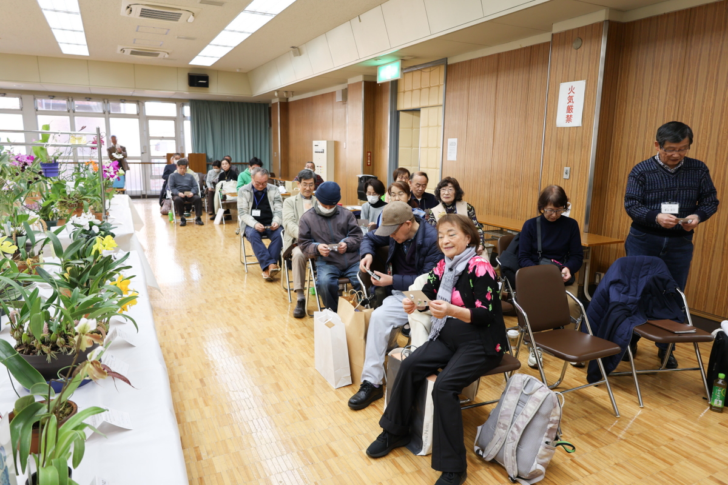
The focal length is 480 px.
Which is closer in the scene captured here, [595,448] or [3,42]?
[595,448]

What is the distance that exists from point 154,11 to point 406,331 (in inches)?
255

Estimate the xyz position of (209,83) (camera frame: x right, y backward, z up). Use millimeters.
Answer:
(-4378, -13500, 4499)

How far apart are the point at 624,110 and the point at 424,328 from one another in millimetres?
3807

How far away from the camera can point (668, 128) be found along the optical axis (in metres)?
3.44

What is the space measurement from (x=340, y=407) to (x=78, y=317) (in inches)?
68.9

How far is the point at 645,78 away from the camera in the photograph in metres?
4.82

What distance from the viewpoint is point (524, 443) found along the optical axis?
238 cm

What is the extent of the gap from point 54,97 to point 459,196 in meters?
13.8

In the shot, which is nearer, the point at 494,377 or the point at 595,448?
the point at 595,448

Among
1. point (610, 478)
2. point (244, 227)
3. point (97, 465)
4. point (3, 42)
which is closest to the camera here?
point (97, 465)

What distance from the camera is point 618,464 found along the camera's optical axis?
2.52 m

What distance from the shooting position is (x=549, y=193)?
12.9 ft

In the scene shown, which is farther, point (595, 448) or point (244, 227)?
point (244, 227)

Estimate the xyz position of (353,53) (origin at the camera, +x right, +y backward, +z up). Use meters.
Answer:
(-0.17, -8.29, 3.29)

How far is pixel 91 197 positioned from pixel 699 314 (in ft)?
18.7

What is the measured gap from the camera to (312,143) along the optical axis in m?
12.7

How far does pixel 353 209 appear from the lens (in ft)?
22.5

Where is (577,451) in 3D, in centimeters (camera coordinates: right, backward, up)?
(117, -261, -115)

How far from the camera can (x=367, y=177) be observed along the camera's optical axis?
846cm

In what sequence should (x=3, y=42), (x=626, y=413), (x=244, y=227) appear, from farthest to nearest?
(x=3, y=42)
(x=244, y=227)
(x=626, y=413)

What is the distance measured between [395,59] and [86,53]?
7836 mm

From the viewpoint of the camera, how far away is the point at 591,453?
2.60 metres
